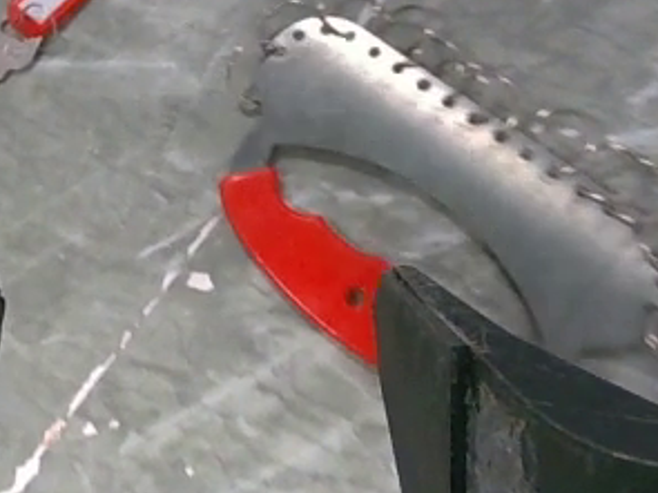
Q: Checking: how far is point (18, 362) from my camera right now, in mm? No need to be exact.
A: ~289 mm.
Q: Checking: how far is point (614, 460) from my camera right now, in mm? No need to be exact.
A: ~67 mm.
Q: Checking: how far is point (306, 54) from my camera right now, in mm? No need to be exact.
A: ~306 mm.
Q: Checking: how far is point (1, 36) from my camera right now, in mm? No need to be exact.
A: ~312 mm.
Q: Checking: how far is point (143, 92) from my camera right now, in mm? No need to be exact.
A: ~306 mm.
